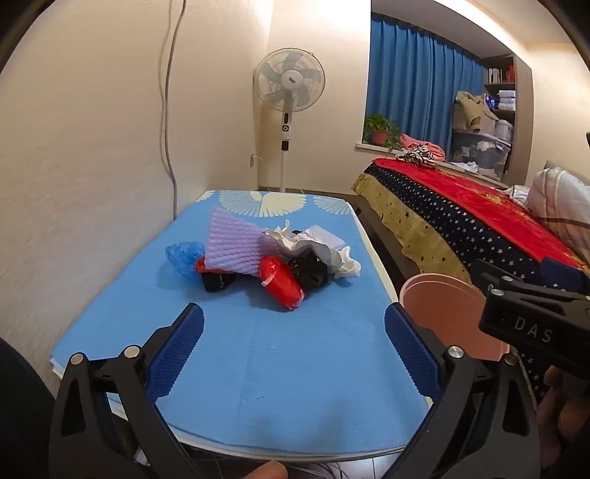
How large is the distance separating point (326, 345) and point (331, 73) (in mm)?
1769

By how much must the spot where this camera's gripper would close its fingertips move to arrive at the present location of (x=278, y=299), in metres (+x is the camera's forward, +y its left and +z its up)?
(0.162, 0.023, -0.042)

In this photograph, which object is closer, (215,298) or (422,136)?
(215,298)

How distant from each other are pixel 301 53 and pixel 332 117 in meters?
0.58

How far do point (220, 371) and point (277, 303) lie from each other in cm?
13.2

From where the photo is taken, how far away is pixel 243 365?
8.49 inches

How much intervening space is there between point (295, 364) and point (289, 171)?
5.336 ft

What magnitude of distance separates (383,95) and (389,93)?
78 millimetres

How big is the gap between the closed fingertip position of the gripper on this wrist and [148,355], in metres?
0.09

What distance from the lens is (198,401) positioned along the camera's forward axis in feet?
0.55

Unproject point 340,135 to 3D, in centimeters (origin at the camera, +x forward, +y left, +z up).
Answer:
(158.2, -34.0, 80.3)

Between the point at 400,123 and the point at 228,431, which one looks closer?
the point at 228,431

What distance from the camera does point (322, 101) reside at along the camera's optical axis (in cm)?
144.8

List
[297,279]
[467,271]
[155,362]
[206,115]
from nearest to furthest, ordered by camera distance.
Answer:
1. [155,362]
2. [297,279]
3. [467,271]
4. [206,115]

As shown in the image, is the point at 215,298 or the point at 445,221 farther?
the point at 445,221

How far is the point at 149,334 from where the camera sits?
0.23 metres

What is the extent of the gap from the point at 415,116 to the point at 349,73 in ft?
3.63

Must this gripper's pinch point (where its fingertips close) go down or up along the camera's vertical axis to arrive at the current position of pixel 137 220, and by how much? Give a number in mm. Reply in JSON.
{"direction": "up", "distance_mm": 74}

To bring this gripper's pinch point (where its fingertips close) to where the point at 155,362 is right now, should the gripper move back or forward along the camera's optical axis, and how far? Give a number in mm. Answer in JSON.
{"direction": "back", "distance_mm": 70}

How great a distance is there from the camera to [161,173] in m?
0.43

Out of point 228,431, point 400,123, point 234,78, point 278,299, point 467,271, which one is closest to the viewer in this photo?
point 228,431

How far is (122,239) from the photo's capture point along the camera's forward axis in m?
0.32

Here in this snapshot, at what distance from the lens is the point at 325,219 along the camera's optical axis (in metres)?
0.59

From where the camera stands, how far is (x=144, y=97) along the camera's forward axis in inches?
11.64

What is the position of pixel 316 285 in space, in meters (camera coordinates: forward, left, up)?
(0.321, -0.030, -0.063)

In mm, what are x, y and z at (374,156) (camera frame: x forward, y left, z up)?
(1668, -636, 683)

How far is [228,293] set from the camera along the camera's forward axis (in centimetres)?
32.1
